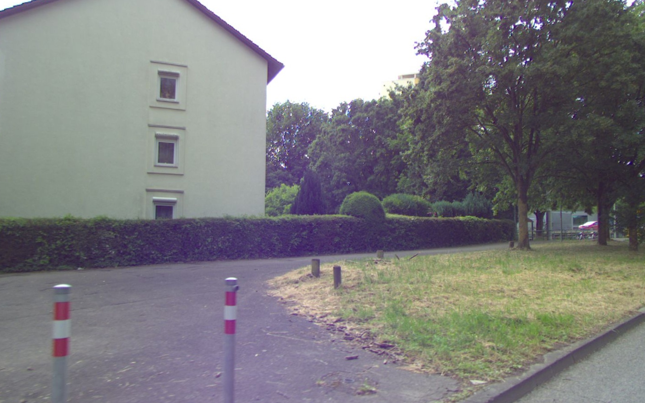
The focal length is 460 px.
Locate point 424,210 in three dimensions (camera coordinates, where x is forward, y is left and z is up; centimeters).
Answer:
(2648, -565, -47)

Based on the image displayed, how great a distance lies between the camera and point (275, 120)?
63137mm

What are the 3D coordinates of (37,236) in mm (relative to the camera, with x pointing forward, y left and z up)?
(12754, 8449, -997)

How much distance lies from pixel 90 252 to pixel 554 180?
23.6m

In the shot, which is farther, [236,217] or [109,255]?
[236,217]

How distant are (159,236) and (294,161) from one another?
44.0 m

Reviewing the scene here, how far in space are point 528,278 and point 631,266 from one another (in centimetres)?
427

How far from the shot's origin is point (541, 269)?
1049cm

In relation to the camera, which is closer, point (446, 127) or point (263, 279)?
point (263, 279)

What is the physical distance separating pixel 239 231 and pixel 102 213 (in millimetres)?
5772

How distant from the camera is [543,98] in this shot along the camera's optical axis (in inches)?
726

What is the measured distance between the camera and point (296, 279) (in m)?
9.37

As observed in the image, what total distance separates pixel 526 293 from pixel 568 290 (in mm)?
946

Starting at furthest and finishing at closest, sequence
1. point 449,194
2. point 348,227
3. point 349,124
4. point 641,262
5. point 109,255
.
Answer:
point 349,124, point 449,194, point 348,227, point 109,255, point 641,262

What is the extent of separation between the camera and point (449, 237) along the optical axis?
25.0 metres

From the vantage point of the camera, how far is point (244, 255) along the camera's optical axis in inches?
653

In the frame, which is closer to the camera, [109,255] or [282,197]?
[109,255]

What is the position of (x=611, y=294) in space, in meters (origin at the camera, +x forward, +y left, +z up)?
(7.76, -4.54, -1.43)

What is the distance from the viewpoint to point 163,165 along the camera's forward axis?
18570mm

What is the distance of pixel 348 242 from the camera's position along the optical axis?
64.4ft

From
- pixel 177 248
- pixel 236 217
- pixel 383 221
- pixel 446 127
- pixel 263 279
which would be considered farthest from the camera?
pixel 383 221

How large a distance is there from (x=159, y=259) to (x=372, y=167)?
35.2 meters

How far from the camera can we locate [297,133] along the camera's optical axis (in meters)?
64.9
